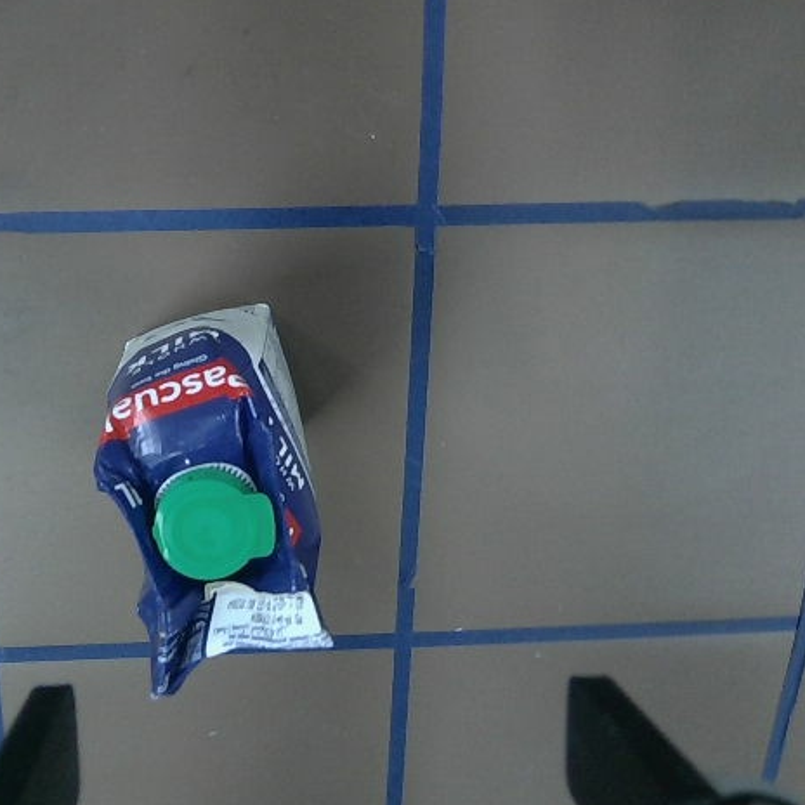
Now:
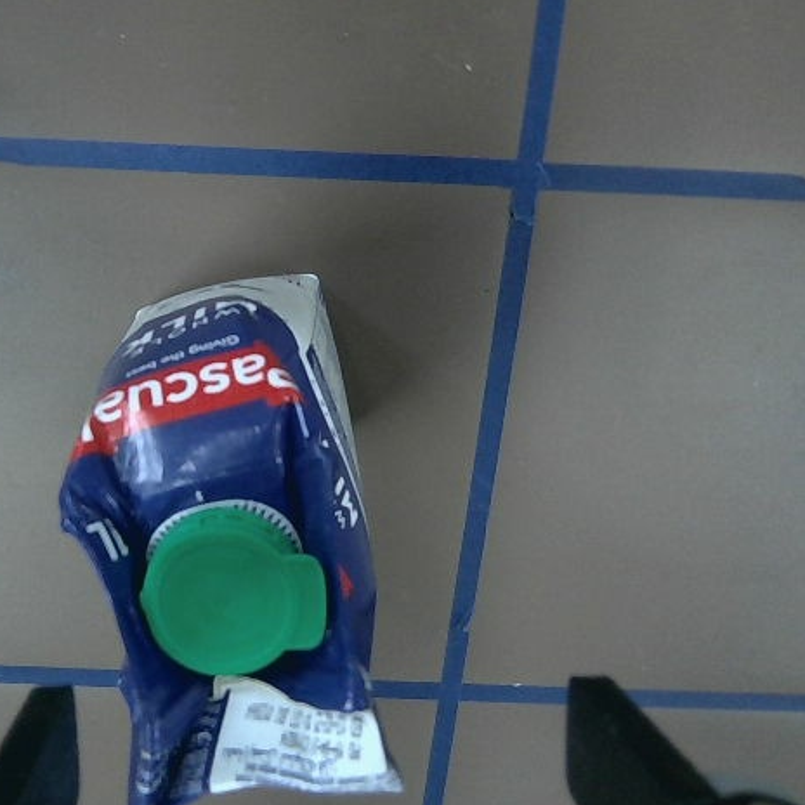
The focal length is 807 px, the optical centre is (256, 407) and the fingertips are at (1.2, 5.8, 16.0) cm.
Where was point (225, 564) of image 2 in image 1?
[207, 504]
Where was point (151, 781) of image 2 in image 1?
[167, 653]
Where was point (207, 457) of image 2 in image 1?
[191, 436]
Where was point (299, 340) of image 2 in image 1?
[252, 355]
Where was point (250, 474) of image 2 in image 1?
[220, 445]
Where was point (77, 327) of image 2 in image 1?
[77, 359]
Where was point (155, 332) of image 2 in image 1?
[147, 356]
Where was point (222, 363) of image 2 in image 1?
[197, 373]
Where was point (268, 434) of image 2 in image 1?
[230, 418]
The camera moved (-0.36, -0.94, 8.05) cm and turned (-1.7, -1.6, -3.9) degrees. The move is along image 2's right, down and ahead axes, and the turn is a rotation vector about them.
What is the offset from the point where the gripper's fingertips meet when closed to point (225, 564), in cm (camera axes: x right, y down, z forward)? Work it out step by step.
Same point in image 1: (207, 504)
Lens distortion: small
Corrected for the turn = (207, 504) rotated by (1.7, 1.6, 3.9) degrees = (224, 477)
Shift in y = 477 - 564 = -87 px
Pixels from centre = 477 - 407 = 70 px
Depth = (focal length · move down - pixels from centre · move ahead) / shift = (807 · (-0.94) - 70 · 8.05) / (-87) = (-758.58 - 563.5) / (-87) = -1322.08 / (-87) = 15.2 cm
Right of the camera = (x - centre x) · depth / focal length = (225 - 256) · 15.2 / 807 = -0.6 cm
Down from the camera = (y - centre y) · depth / focal length = (564 - 407) · 15.2 / 807 = 3.0 cm
Offset = (right, down, depth) - fingertips = (-0.6, 3.0, 15.2) - (1.2, 5.8, 16.0) = (-1.8, -2.8, -0.8) cm
Is that point where the fingertips would close? no
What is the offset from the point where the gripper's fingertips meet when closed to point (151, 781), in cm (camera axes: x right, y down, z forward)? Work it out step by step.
Same point in image 1: (167, 653)
Lens distortion: small
Corrected for the turn = (167, 653) rotated by (1.7, 1.6, 3.9) degrees = (175, 621)
Shift in y = 621 - 781 = -160 px
Pixels from centre = 621 - 407 = 214 px
Depth = (focal length · move down - pixels from centre · move ahead) / shift = (807 · (-0.94) - 214 · 8.05) / (-160) = (-758.58 - 1722.7) / (-160) = -2481.28 / (-160) = 15.5 cm
Right of the camera = (x - centre x) · depth / focal length = (151 - 256) · 15.5 / 807 = -2.0 cm
Down from the camera = (y - centre y) · depth / focal length = (781 - 407) · 15.5 / 807 = 7.2 cm
Offset = (right, down, depth) - fingertips = (-2.0, 7.2, 15.5) - (1.2, 5.8, 16.0) = (-3.2, 1.4, -0.5) cm
Is that point where the fingertips would close? maybe
